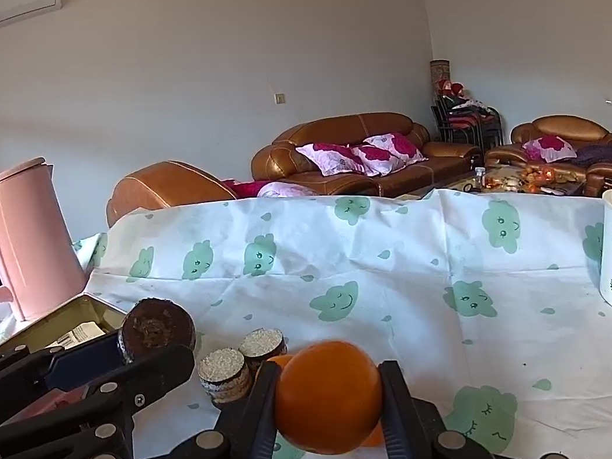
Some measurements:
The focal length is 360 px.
Would a finger opening of 0.08 m be wide enough for the orange at (327, 410)? Answer yes or no. -> yes
If the pink kettle were picked up and set down at the orange at (327, 410), which way would it have moved across the image: left or right? -> right
To put the orange at (327, 410) at the pink kettle, which way in the frame must it move? Answer with up or down. -> up
Would a robot that picked up the orange at (327, 410) and carried it to the pink kettle need to move it farther from the camera or closer to the camera? -> farther
